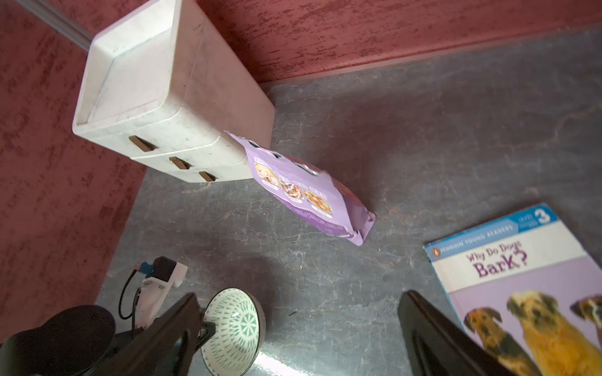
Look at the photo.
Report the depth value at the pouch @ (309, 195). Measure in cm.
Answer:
25.7 centimeters
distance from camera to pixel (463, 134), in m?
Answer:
0.353 meters
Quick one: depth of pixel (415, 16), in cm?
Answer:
38.8 centimeters
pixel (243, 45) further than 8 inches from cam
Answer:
yes
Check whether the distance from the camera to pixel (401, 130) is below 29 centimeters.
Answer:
no
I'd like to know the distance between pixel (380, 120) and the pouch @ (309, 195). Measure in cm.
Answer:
25.9 centimeters
